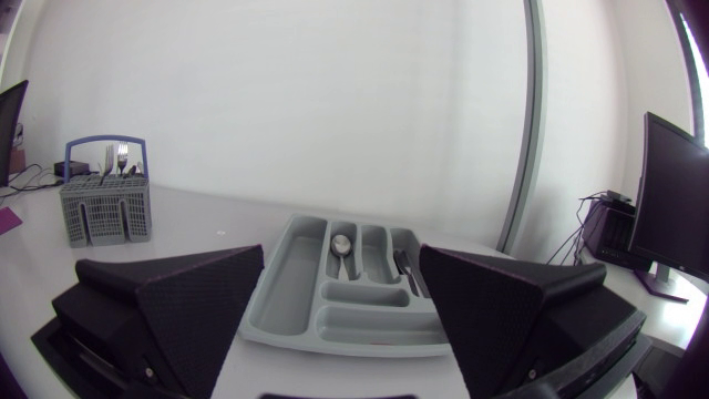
depth from camera for the spot at <317, 133>
Answer:
Approx. 77.4 centimetres
depth from camera for the spot at <447, 142>
Answer:
Approx. 79.6 centimetres
depth from camera for the spot at <235, 22>
Answer:
Approx. 67.4 centimetres
depth from camera for the spot at <234, 191>
Answer:
Approx. 80.1 centimetres
depth from camera for the spot at <377, 182>
Answer:
Approx. 81.5 centimetres
